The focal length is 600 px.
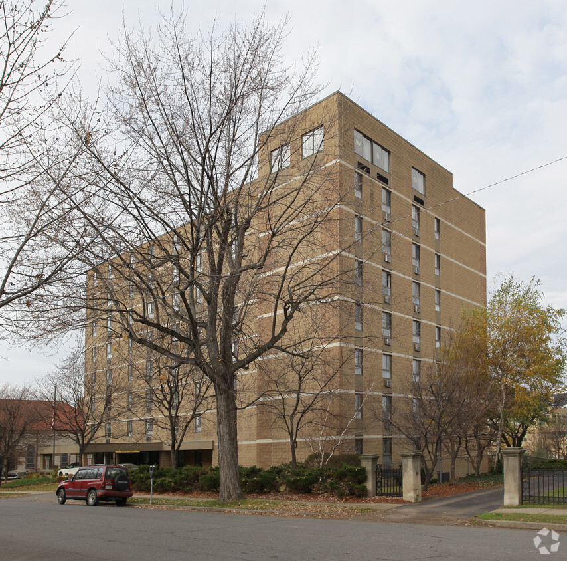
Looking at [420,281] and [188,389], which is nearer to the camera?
[188,389]

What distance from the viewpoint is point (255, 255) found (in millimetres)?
27016

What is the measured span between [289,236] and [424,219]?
2424 centimetres

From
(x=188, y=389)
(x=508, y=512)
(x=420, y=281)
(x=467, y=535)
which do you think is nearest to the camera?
(x=467, y=535)

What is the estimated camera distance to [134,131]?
18531 mm

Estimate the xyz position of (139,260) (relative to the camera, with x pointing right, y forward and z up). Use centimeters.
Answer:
(-420, 1747, 57)

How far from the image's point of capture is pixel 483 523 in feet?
47.7

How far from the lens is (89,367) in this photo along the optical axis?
39812mm

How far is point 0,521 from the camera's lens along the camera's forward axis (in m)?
17.2

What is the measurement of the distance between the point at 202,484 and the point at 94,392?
697 inches

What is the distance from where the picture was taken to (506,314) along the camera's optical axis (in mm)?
33688

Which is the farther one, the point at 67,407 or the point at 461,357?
the point at 67,407

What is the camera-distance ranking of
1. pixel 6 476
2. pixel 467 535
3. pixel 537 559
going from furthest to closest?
1. pixel 6 476
2. pixel 467 535
3. pixel 537 559

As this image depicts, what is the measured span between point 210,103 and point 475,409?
16.8 metres

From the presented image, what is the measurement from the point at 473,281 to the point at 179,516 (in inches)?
1515

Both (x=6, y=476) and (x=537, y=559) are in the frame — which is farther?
(x=6, y=476)

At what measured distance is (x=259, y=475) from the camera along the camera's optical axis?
2278 cm

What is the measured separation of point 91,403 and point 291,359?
784 inches

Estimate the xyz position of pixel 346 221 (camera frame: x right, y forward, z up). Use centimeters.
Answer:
(345, 3309, 327)

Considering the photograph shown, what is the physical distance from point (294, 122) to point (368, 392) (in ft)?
61.9

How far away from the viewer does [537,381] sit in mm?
33125

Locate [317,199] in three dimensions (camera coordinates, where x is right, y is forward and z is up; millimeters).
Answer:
(1243, 21859, 2958)

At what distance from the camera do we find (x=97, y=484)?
2327 centimetres
